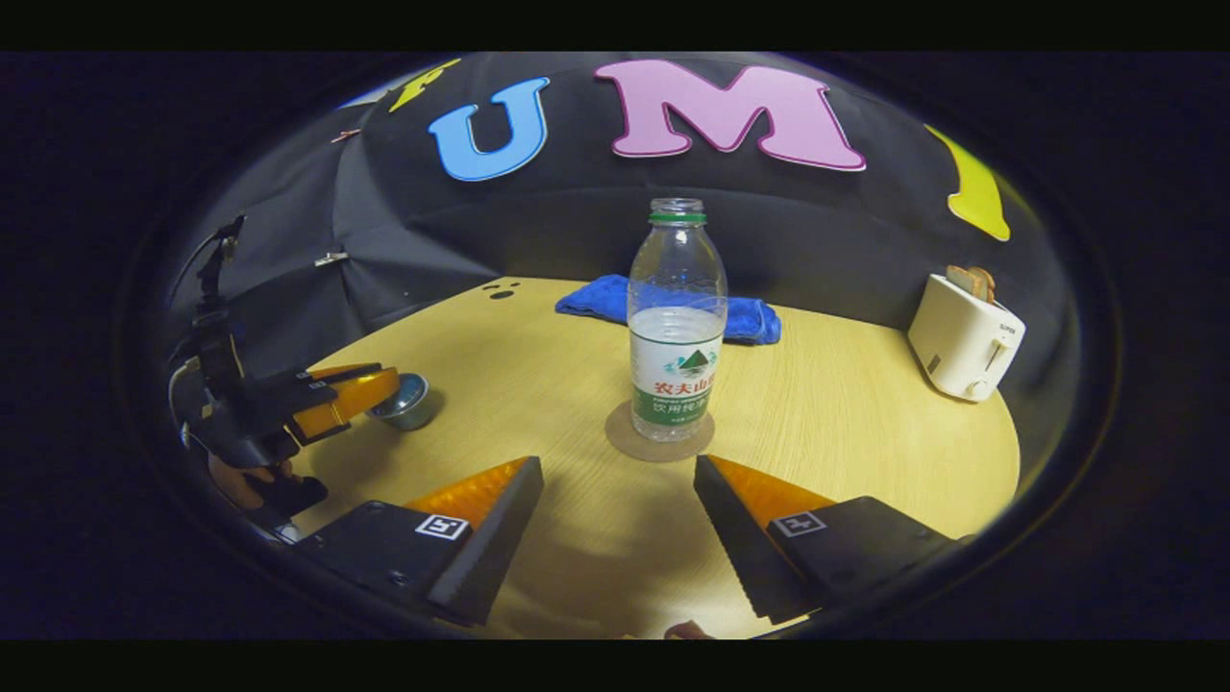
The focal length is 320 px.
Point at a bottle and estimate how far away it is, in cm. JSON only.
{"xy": [676, 277], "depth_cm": 16.7}
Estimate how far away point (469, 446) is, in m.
0.266
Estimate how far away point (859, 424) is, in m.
0.252
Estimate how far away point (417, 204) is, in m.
0.567
